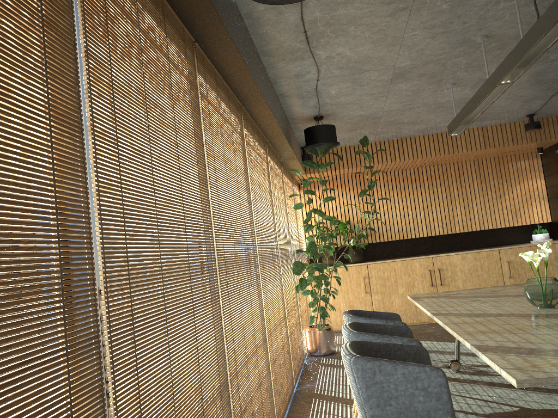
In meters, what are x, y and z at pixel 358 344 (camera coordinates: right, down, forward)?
(0.59, 1.01, 3.59)

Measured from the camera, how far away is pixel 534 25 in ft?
11.1

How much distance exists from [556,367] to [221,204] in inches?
84.7

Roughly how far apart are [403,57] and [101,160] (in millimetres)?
4057

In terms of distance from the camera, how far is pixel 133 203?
1.91 meters

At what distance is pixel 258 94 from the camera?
14.2 ft

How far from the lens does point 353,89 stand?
583 centimetres

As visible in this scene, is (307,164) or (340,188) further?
(340,188)

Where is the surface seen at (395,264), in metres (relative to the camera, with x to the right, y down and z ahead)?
(2.24, 1.07, 9.30)

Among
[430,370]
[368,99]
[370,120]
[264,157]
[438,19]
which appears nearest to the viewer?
[430,370]

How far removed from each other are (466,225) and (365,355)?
22.8ft

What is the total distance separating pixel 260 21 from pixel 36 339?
10.7 ft

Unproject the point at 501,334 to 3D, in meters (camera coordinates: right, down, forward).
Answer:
(1.47, 0.84, 3.21)

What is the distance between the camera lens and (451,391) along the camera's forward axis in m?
5.07

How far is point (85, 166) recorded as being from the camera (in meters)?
1.58

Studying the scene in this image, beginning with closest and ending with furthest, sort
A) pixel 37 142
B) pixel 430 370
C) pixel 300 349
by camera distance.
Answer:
pixel 37 142 < pixel 430 370 < pixel 300 349

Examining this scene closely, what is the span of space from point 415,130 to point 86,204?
7.62 meters

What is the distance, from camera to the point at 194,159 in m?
2.84

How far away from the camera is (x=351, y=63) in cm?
499

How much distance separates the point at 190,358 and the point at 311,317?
5565 millimetres

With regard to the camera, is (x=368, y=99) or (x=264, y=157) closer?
(x=264, y=157)

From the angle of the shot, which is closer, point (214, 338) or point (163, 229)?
point (163, 229)

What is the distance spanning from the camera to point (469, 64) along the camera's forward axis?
17.8ft
